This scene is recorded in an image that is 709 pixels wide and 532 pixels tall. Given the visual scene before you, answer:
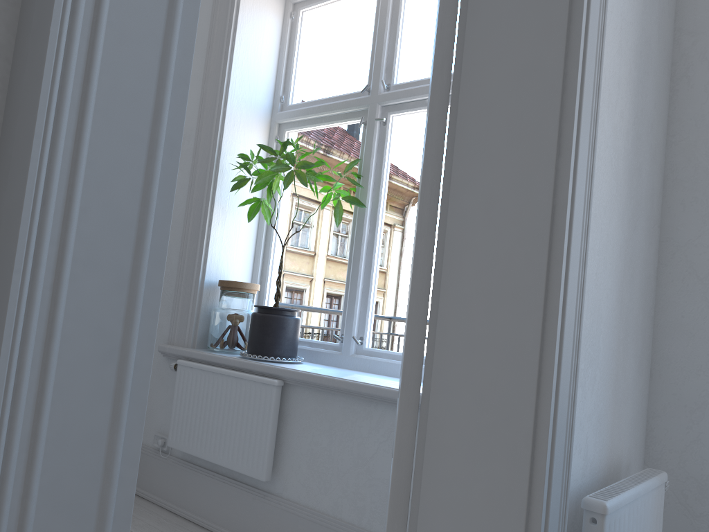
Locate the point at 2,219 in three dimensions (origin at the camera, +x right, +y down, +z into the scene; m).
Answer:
(-0.21, -0.03, 0.37)

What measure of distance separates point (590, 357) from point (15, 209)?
117cm

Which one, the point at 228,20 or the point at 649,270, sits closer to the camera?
the point at 649,270

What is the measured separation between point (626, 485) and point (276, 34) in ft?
9.20

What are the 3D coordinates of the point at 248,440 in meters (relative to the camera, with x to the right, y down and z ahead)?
(-0.43, 0.69, 2.49)

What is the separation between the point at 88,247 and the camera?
15.4 inches

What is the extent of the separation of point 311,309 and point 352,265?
13.6 inches

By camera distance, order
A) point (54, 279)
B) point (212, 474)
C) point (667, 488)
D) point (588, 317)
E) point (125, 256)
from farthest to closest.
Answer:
1. point (212, 474)
2. point (667, 488)
3. point (588, 317)
4. point (125, 256)
5. point (54, 279)

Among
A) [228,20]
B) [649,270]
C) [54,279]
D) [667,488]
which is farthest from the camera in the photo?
[228,20]

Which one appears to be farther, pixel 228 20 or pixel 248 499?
pixel 228 20

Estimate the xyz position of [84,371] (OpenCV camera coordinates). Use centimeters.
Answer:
(-17, 6, 39)

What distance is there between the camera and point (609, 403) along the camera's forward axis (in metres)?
1.39

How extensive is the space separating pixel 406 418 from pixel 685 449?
893mm

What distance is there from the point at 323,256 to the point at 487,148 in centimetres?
188

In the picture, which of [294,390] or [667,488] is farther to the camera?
[294,390]

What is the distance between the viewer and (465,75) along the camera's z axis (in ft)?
3.87

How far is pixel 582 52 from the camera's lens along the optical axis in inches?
41.8

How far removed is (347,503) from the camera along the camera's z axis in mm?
2235

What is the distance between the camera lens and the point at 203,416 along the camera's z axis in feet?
8.82

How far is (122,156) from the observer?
1.33 feet

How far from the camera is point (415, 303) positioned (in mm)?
1160

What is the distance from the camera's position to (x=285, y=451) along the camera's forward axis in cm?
246

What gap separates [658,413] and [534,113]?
99 centimetres
